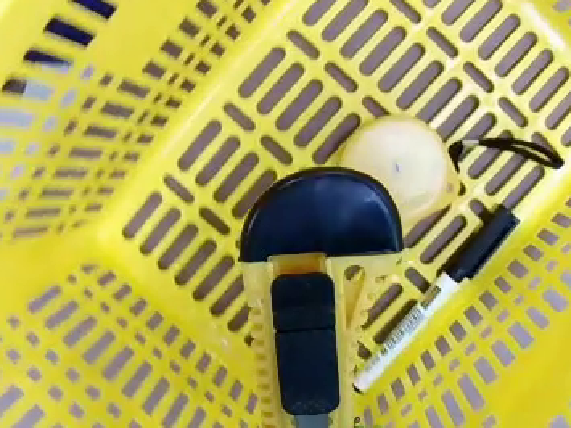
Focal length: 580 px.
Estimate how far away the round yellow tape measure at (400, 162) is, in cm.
30.6
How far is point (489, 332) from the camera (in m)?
0.28
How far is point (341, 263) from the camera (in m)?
0.12
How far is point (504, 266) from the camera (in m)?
0.31
